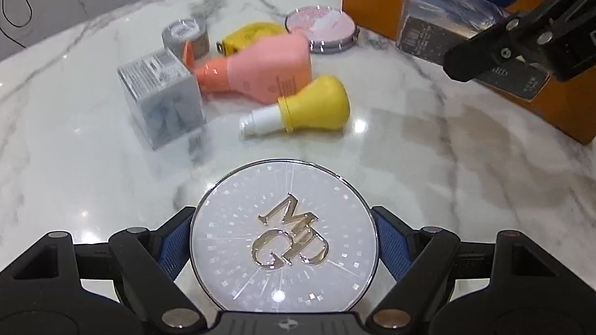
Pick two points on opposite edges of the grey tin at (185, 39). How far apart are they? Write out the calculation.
Actual size ≈ 3.9 cm
Edge pixels: (163, 43), (208, 35)
Size in pixels = √((208 - 163)² + (43 - 35)²) = 46 px
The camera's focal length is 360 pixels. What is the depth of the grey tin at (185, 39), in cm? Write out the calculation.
Depth = focal length × actual size / size in pixels = 360 × 3.9 / 46 = 30.5 cm
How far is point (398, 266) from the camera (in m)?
0.112
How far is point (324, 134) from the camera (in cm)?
25.8
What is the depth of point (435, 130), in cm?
26.2
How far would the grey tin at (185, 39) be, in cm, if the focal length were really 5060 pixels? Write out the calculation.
Depth = focal length × actual size / size in pixels = 5060 × 3.9 / 46 = 429.0 cm
